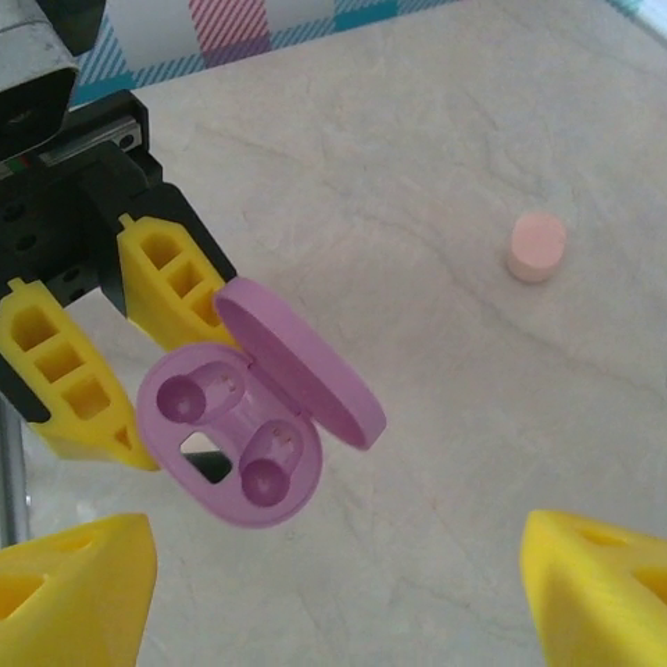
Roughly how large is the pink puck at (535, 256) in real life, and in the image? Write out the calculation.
Real size ≈ 5.9 cm
Endpoints: (530, 283), (544, 213)
Size in the image = √((544 - 530)² + (283 - 213)²) = 71 px
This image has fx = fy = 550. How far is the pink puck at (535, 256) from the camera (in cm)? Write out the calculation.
Depth = focal length × real size / size in the image = 550 × 5.9 / 71 = 45.7 cm
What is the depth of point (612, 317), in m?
0.418
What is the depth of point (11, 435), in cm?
39.6
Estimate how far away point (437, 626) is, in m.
0.317
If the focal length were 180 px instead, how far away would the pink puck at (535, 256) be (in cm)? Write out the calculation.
Depth = focal length × real size / size in the image = 180 × 5.9 / 71 = 15.0 cm
